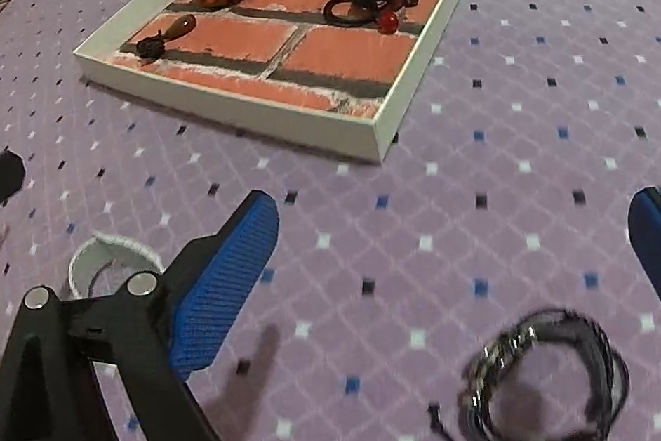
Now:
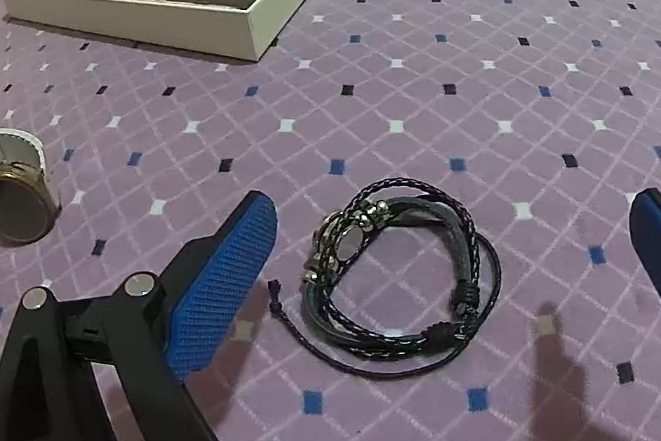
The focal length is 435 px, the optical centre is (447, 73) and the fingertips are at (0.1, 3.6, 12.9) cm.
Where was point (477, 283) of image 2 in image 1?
[610, 393]
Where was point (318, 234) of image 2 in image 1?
[472, 360]
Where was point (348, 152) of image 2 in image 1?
[490, 272]
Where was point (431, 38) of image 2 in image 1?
[554, 133]
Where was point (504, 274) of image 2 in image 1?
[631, 382]
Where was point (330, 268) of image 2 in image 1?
[488, 392]
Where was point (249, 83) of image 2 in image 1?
[377, 191]
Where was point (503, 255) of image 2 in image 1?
[630, 366]
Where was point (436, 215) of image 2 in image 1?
[577, 336]
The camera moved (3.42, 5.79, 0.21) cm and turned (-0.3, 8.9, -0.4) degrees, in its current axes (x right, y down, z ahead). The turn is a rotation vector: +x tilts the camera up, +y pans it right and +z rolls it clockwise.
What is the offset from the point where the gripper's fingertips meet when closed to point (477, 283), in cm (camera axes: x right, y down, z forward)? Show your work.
In image 1: (610, 393)
Lens distortion: too large to triangulate
Depth by eye ≈ 14.1 cm
Right of the camera ≈ 1.1 cm
Down from the camera ≈ 7.4 cm
Offset = (right, down, depth) − fingertips = (1.1, 7.4, 14.1) − (0.1, 3.6, 12.9) = (1.0, 3.8, 1.2) cm
Between the fingers? no
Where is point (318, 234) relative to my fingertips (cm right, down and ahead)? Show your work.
In image 1: (472, 360)
Lens distortion: too large to triangulate
Depth by eye ≈ 15.1 cm
Right of the camera ≈ -4.9 cm
Down from the camera ≈ 6.1 cm
Offset = (right, down, depth) − fingertips = (-4.9, 6.1, 15.1) − (0.1, 3.6, 12.9) = (-5.0, 2.5, 2.2) cm
Between the fingers? no
